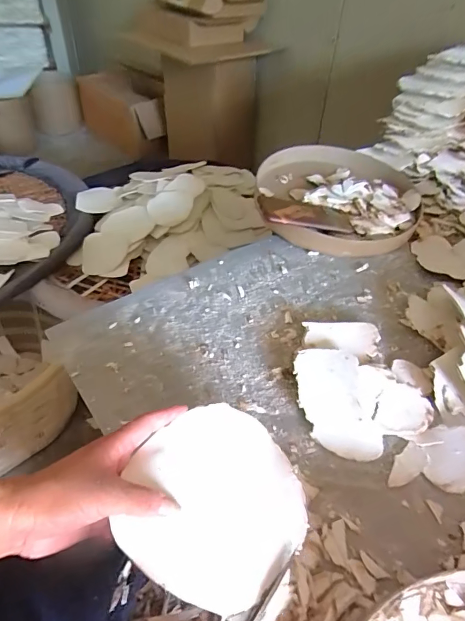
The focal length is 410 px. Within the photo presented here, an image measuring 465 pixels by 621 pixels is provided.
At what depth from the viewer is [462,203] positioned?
0.809 metres

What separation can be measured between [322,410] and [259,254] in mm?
303

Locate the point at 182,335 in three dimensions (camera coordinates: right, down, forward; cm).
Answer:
(-6.5, 3.4, 53.9)

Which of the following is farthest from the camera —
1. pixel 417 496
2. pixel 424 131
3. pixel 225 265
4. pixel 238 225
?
pixel 238 225

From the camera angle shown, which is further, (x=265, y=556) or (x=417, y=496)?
(x=417, y=496)

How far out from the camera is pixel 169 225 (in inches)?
41.85

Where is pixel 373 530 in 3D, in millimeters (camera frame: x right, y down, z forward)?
(128, 200, 371)

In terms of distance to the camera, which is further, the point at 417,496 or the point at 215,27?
the point at 215,27

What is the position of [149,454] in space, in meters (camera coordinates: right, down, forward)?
(-0.070, 0.121, 0.343)

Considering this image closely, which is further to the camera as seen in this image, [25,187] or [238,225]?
[25,187]

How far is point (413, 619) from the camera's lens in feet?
0.994

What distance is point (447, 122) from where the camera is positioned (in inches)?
31.33

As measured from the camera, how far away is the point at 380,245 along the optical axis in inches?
25.99

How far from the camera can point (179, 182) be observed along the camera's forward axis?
1133 millimetres

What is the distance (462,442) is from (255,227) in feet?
2.686

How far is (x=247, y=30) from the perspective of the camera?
1465 mm

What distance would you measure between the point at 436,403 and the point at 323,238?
0.311 metres

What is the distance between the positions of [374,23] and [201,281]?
1.164m

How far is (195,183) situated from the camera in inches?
45.20

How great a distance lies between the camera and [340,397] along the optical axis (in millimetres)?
447

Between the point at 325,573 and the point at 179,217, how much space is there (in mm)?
897

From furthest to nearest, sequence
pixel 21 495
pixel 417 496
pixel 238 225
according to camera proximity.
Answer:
pixel 238 225 → pixel 417 496 → pixel 21 495

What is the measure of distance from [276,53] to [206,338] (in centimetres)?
137.3
